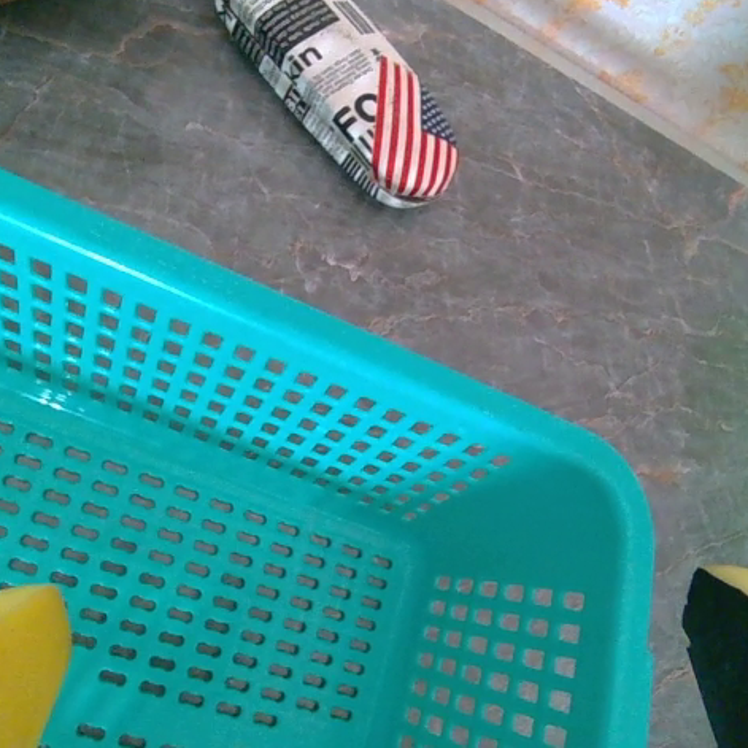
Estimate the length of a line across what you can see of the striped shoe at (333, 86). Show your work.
Physical span ~ 6.3 cm
Edge pixels: (296, 119), (387, 40)
Span in the image = sqrt((387 - 296)**2 + (119 - 40)**2) = 121 px
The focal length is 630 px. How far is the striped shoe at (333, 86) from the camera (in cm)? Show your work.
Depth = focal length * physical span / span in the image = 630 * 6.3 / 121 = 32.8 cm
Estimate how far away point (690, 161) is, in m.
0.450
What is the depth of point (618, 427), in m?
0.353
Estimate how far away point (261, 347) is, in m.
0.188
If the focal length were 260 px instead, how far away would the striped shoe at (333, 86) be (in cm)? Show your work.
Depth = focal length * physical span / span in the image = 260 * 6.3 / 121 = 13.5 cm
